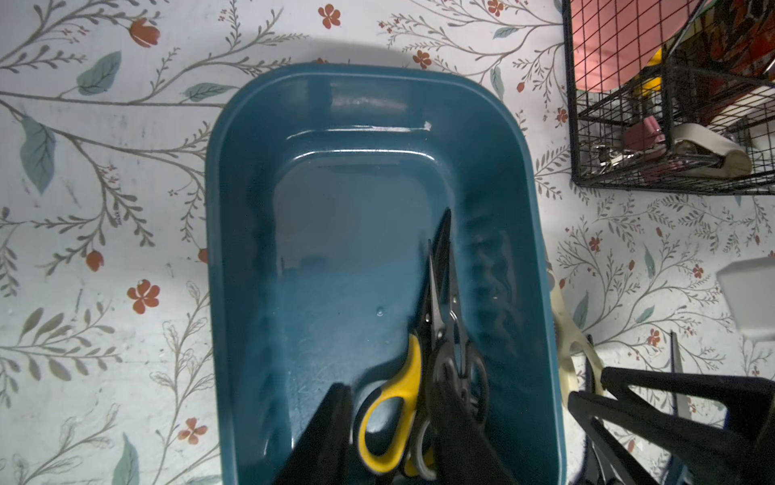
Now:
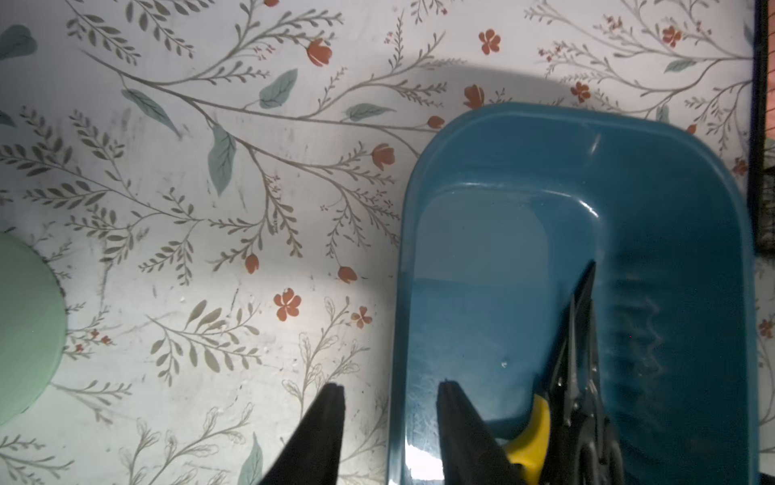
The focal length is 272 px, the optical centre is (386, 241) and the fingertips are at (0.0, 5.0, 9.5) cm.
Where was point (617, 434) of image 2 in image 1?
[480, 351]
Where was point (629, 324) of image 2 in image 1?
[480, 257]
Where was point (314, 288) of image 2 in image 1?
[173, 275]
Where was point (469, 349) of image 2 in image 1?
[346, 307]
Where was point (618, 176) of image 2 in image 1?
[445, 129]
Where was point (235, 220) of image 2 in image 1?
[66, 217]
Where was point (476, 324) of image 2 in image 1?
[349, 282]
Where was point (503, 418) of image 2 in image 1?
[383, 361]
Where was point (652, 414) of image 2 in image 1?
[507, 328]
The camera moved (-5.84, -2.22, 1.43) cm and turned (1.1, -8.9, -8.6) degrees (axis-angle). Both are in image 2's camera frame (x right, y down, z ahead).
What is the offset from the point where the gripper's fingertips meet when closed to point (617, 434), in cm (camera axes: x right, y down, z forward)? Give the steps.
Same point in image 1: (480, 351)
Lens distortion: small
Without the rotation = (480, 351) rotated by (-1.1, 8.9, 8.6) degrees = (511, 382)
Disparity in x = 511 - 617 = -106 px
Pixels from centre = 511 - 386 = 125 px
Depth = (focal length * move right - pixels from centre * move ahead) / disparity = (272 * (-5.84) - 125 * 1.43) / (-106) = (-1588.48 - 178.75) / (-106) = -1767.23 / (-106) = 16.7 cm
Right of the camera ≈ 14.2 cm
Down from the camera ≈ 11.1 cm
Offset = (right, down, depth) - fingertips = (14.2, 11.1, 16.7) - (0.0, 5.0, 9.5) = (14.2, 6.1, 7.2) cm
Is that point where the fingertips would close? no
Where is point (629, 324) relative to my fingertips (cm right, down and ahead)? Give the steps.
Same point in image 1: (480, 257)
Lens distortion: small
Without the rotation = (480, 257) rotated by (-1.1, 8.9, 8.6) degrees = (526, 282)
Disparity in x = 526 - 629 = -103 px
Pixels from centre = 526 - 386 = 140 px
Depth = (focal length * move right - pixels from centre * move ahead) / disparity = (272 * (-5.84) - 140 * 1.43) / (-103) = (-1588.48 - 200.2) / (-103) = -1788.68 / (-103) = 17.4 cm
Right of the camera ≈ 15.5 cm
Down from the camera ≈ 5.0 cm
Offset = (right, down, depth) - fingertips = (15.5, 5.0, 17.4) - (0.0, 5.0, 9.5) = (15.5, 0.0, 7.9) cm
Is that point where the fingertips would close? no
